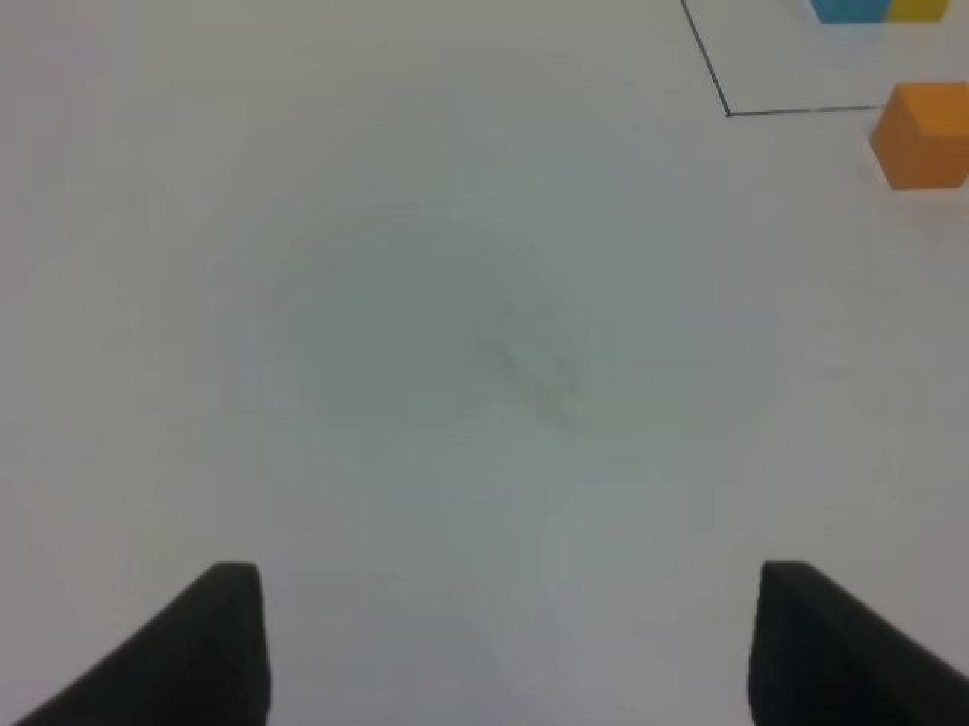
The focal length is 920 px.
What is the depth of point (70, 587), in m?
0.36
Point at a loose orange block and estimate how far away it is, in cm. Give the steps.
Pixel: (922, 135)
Edges: (919, 82), (919, 188)
Size in the image = 188 − 82 = 106 px
Real size ≈ 5.6 cm
Depth = focal length × real size ÷ size in the image = 920 × 5.6 ÷ 106 = 48.6 cm
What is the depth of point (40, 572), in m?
0.36
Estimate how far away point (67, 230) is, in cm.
46.6
